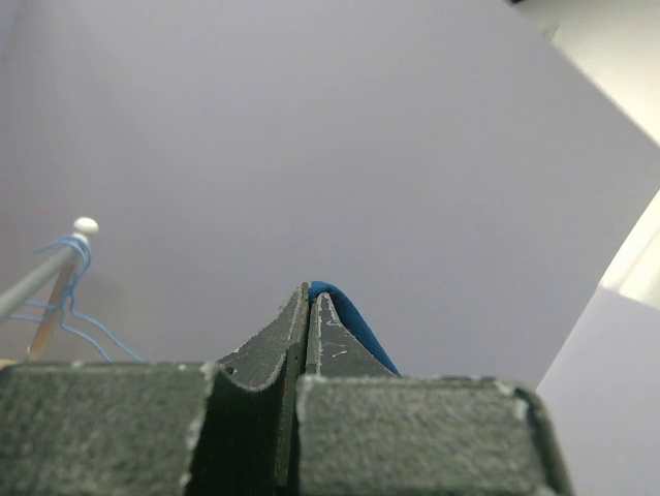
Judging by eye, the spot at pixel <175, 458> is 3.0 centimeters from the camera.
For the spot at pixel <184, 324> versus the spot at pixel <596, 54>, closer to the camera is the spot at pixel <184, 324>.
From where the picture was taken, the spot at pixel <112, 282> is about 65.1 centimeters away.
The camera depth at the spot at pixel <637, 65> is 196.7 centimeters.
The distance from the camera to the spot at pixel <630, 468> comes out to 76.5 centimeters.
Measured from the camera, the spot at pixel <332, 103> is 65.3 centimeters away.
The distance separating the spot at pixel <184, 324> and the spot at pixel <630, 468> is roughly 88.1 centimeters.
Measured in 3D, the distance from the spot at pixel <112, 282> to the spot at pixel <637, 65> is 246.8 centimeters.
